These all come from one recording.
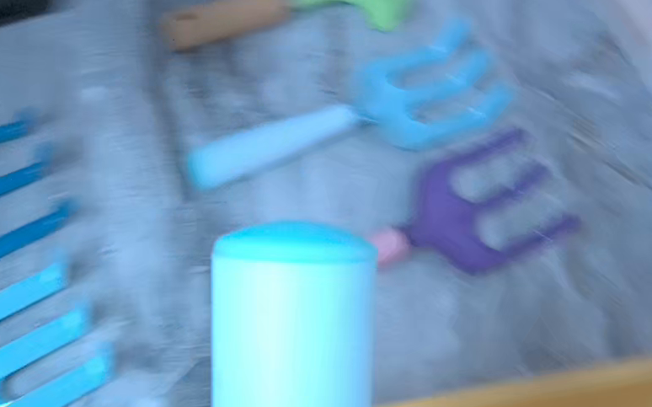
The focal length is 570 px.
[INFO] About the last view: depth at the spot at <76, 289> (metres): 0.30
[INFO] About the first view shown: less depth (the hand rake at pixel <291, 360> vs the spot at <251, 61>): hand rake at pixel <291, 360>
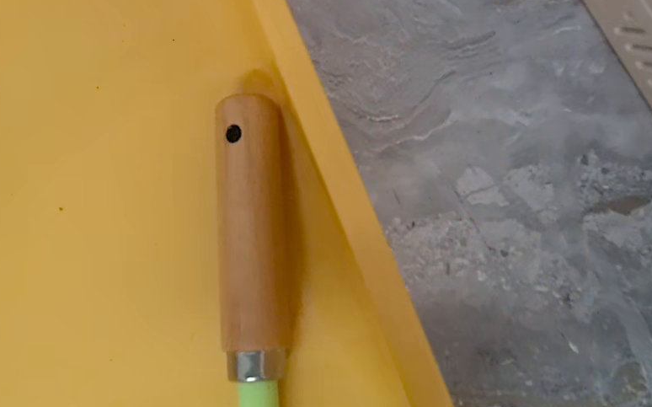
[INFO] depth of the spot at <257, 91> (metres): 0.21
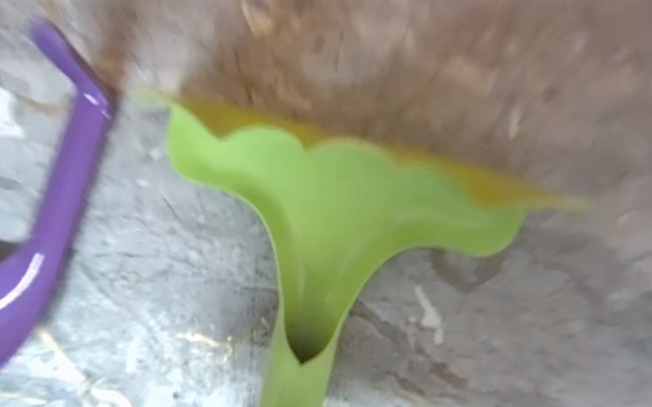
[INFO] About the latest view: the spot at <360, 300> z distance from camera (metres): 0.13
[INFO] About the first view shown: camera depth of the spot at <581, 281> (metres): 0.37
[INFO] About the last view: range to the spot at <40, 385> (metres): 0.13
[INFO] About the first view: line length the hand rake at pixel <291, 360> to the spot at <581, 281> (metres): 0.34
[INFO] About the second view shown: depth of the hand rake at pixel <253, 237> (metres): 0.18
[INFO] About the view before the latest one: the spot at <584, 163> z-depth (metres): 0.19
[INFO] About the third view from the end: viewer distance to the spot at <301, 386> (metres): 0.07
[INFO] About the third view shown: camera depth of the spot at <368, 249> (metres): 0.11
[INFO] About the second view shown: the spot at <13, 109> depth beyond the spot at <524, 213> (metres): 0.03
